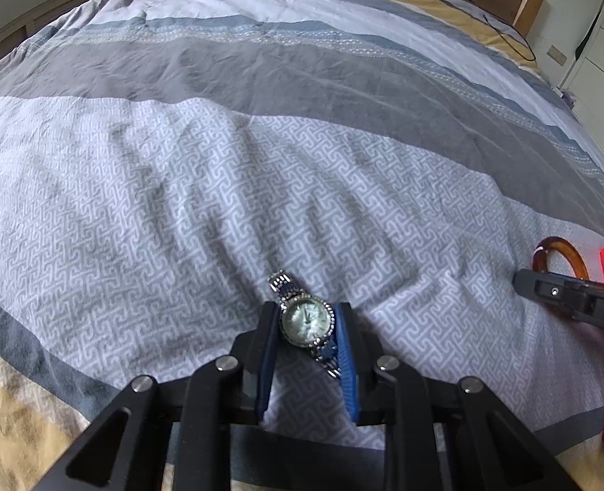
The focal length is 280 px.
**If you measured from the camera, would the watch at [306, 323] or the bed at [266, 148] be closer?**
watch

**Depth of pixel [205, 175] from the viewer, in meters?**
0.133

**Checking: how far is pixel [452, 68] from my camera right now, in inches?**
12.5

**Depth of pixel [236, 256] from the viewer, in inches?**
4.6

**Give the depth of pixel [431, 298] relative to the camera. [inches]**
4.8

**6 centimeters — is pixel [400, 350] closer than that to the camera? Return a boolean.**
False

